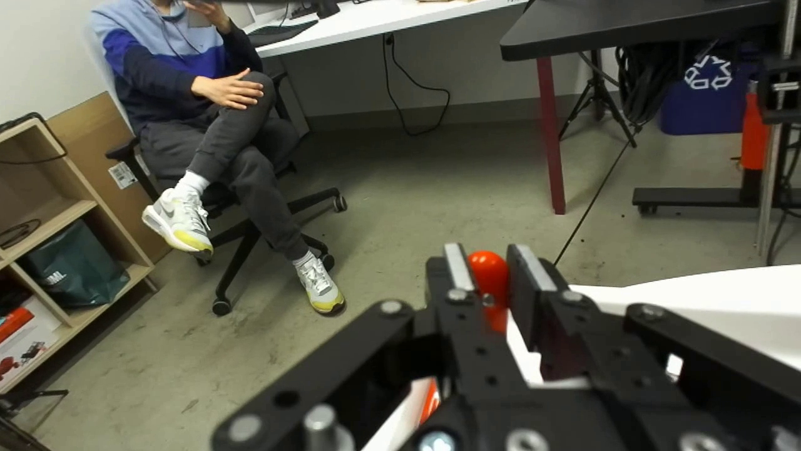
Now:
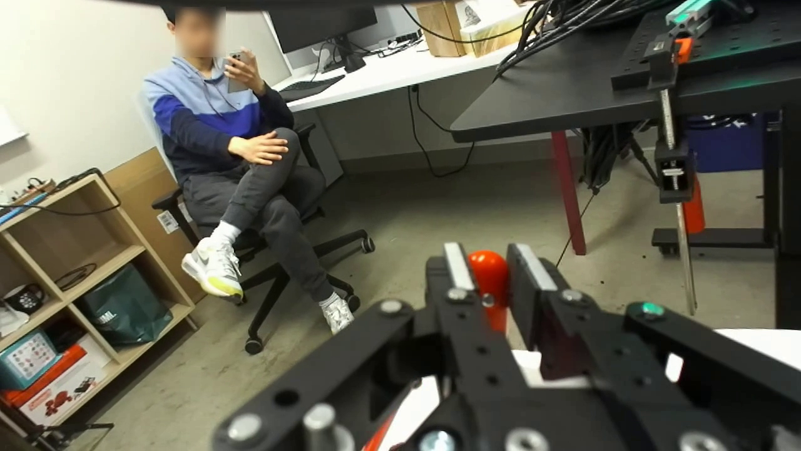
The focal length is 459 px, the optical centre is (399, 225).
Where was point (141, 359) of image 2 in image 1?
[96, 322]
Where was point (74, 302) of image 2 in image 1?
[16, 261]
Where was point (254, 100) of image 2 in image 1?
[218, 42]
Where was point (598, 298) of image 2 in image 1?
[579, 256]
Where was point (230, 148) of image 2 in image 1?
[194, 88]
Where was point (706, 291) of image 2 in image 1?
[684, 249]
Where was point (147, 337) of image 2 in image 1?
[102, 299]
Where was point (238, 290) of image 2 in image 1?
[208, 246]
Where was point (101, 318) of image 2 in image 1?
[49, 279]
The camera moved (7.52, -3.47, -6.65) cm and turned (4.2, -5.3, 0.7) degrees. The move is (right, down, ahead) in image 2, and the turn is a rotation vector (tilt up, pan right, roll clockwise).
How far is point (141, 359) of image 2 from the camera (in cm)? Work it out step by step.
Match in image 1: (96, 322)
Lens distortion: small
With the camera's turn undone = (96, 322) rotated by (-4.2, 5.3, -0.7) degrees = (150, 355)
Disparity in x = 150 - 141 = 9 px, too small to triangulate
Estimated depth ≈ 211.3 cm
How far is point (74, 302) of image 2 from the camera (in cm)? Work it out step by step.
Match in image 1: (16, 261)
Lens distortion: small
With the camera's turn undone = (16, 261) rotated by (-4.2, 5.3, -0.7) degrees = (81, 296)
Disparity in x = 81 - 74 = 7 px, too small to triangulate
Estimated depth ≈ 181.2 cm
